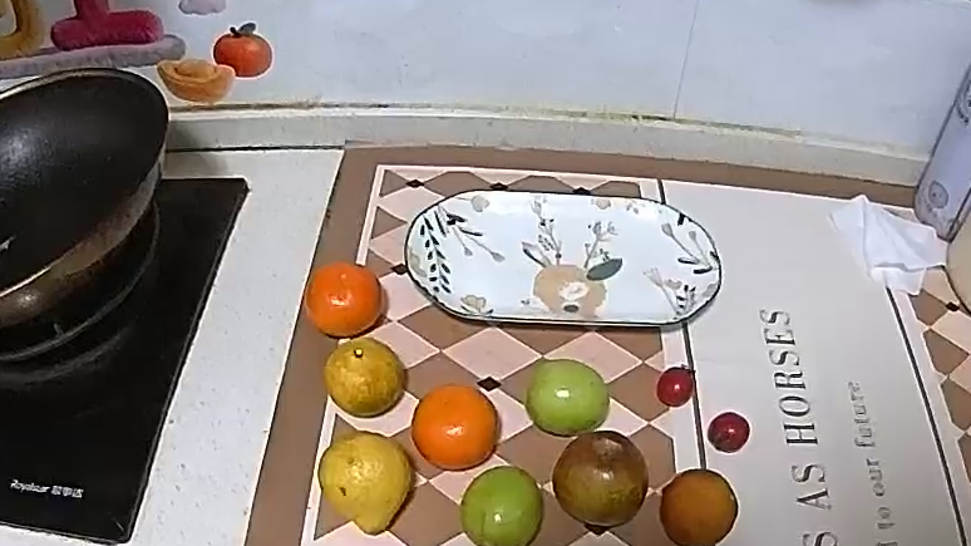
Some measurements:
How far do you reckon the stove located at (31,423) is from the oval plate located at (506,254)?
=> 43.5 cm or so.
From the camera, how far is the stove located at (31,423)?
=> I'd say 56.5 cm.
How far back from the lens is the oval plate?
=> Approximately 67.4 cm.
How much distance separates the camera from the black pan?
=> Estimated at 63.2 cm.
